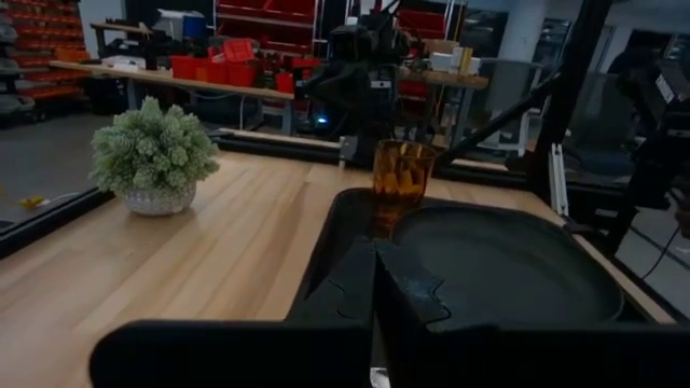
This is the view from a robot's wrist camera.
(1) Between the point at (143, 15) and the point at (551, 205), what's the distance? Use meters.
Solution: Approximately 5.29 meters.
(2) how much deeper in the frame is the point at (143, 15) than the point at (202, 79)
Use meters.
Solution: Approximately 2.02 meters.
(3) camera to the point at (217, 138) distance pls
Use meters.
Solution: Approximately 0.79 meters.
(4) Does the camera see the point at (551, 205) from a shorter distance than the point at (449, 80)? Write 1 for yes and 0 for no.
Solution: 1
